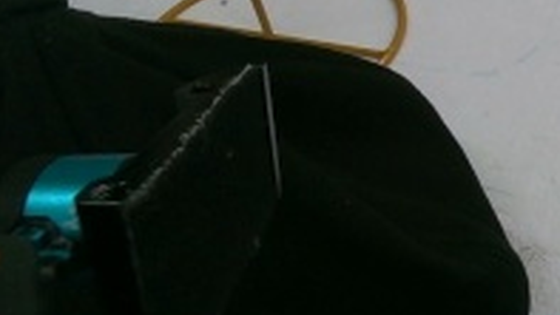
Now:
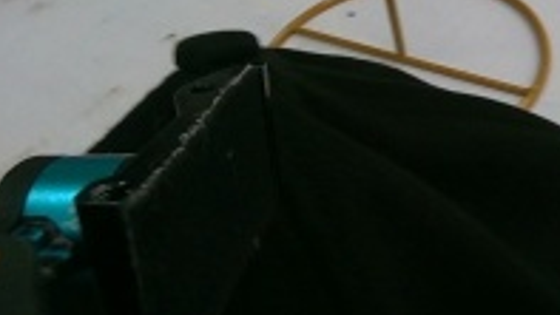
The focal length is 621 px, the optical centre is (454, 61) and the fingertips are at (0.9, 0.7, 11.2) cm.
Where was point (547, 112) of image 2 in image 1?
[400, 69]
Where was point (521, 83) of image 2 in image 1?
[377, 47]
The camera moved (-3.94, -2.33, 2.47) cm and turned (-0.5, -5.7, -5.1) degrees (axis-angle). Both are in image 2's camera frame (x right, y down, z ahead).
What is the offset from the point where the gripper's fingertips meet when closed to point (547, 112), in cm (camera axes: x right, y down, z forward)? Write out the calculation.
Same point in image 1: (400, 69)
Lens distortion: small
Without the rotation = (400, 69) rotated by (0.5, 5.7, 5.1) degrees = (462, 61)
Shift in x = 462 − 547 = -85 px
Pixels from centre = 462 − 454 = 8 px
Depth = (focal length × move right − pixels from centre × move ahead) / shift = (621 × (-3.94) − 8 × 2.47) / (-85) = (-2446.74 − 19.76) / (-85) = -2466.5 / (-85) = 29.0 cm
Right of the camera = (x − centre x) × depth / focal length = (547 − 454) × 29.0 / 621 = 4.3 cm
Down from the camera = (y − centre y) × depth / focal length = (112 − 61) × 29.0 / 621 = 2.4 cm
Offset = (right, down, depth) − fingertips = (4.3, 2.4, 29.0) − (0.9, 0.7, 11.2) = (3.4, 1.7, 17.8) cm
Between the fingers? no
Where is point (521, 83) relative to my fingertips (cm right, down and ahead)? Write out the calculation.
Same point in image 1: (377, 47)
Lens distortion: small
Without the rotation = (377, 47) rotated by (0.5, 5.7, 5.1) degrees = (441, 38)
Shift in x = 441 − 521 = -80 px
Pixels from centre = 441 − 454 = -13 px
Depth = (focal length × move right − pixels from centre × move ahead) / shift = (621 × (-3.94) − (-13) × 2.47) / (-80) = (-2446.74 − (-32.11)) / (-80) = -2414.63 / (-80) = 30.2 cm
Right of the camera = (x − centre x) × depth / focal length = (521 − 454) × 30.2 / 621 = 3.3 cm
Down from the camera = (y − centre y) × depth / focal length = (83 − 61) × 30.2 / 621 = 1.1 cm
Offset = (right, down, depth) − fingertips = (3.3, 1.1, 30.2) − (0.9, 0.7, 11.2) = (2.4, 0.4, 19.0) cm
Between the fingers? no
